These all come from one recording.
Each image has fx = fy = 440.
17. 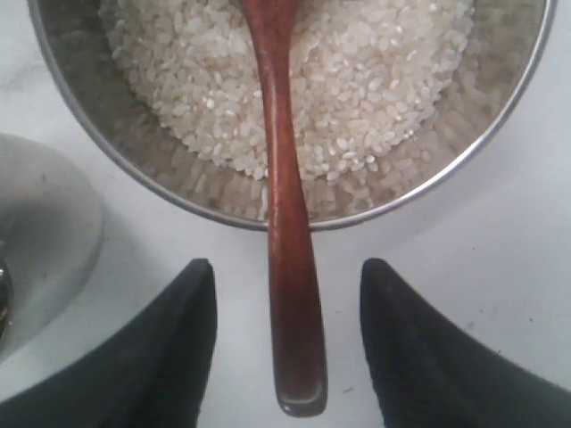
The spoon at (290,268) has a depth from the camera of 112 mm.
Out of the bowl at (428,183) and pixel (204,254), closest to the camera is the bowl at (428,183).
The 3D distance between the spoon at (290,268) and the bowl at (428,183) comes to 46 mm.
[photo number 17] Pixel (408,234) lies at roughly 193 mm from the camera.
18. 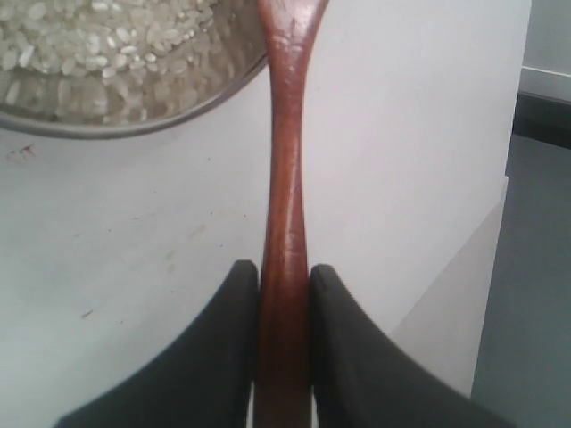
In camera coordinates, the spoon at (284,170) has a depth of 104 mm.
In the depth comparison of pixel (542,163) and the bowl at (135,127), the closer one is the bowl at (135,127).
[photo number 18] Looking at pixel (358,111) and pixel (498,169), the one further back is pixel (498,169).
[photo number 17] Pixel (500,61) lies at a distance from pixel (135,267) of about 155 mm.
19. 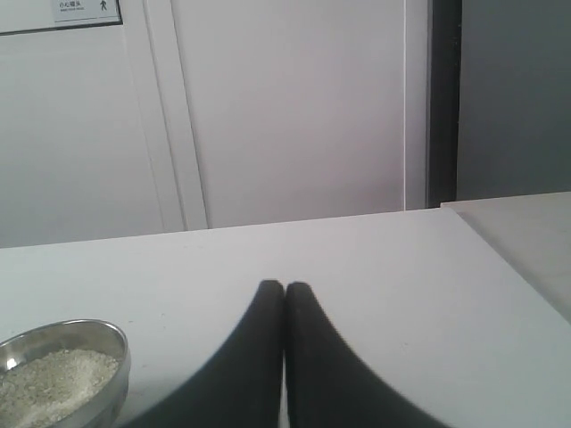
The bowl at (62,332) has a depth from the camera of 407 mm.
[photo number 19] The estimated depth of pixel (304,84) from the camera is 1056 mm.
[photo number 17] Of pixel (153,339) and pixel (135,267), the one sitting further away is pixel (135,267).
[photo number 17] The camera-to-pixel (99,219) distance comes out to 174 mm.
